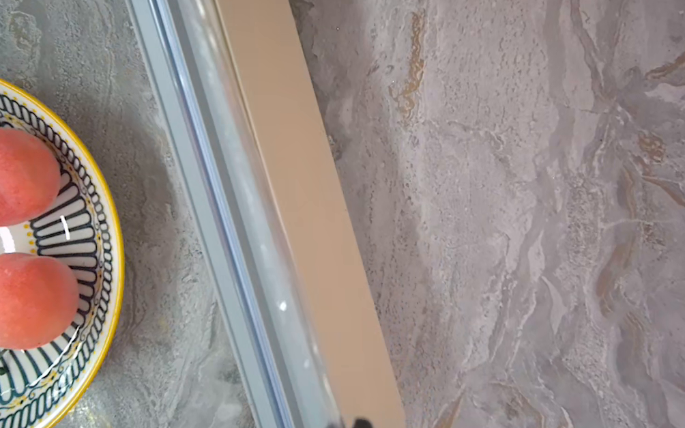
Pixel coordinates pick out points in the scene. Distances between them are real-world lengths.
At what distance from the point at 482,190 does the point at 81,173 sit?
0.248 meters

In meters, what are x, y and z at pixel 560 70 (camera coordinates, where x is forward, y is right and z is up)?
(0.313, 0.151, 0.093)

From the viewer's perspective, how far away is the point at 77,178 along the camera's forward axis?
0.263 meters

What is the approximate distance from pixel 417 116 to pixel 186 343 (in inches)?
7.94

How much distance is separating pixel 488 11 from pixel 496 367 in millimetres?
226

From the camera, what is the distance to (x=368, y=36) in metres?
0.296

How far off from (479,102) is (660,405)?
0.791 feet

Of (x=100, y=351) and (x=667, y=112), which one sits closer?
(x=100, y=351)

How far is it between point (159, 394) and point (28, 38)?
0.219m

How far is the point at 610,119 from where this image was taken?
12.57 inches

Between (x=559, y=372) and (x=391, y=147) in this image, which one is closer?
(x=391, y=147)

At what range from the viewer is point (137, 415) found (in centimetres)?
29.4

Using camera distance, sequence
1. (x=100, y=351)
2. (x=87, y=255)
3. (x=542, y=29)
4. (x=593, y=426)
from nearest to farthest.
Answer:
(x=100, y=351)
(x=87, y=255)
(x=542, y=29)
(x=593, y=426)

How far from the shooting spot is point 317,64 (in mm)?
293

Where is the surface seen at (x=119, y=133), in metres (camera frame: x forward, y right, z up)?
(0.281, -0.138, 0.047)

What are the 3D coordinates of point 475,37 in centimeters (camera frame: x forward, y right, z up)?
(30.4, 9.0, 11.2)

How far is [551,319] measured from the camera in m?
0.323

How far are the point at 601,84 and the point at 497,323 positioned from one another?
0.171 meters

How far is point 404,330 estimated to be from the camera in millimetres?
311

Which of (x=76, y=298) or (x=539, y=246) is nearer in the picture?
(x=76, y=298)

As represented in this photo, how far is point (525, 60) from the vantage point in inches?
12.18

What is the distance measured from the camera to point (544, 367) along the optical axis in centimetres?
32.5

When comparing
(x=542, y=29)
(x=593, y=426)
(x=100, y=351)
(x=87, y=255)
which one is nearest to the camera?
(x=100, y=351)
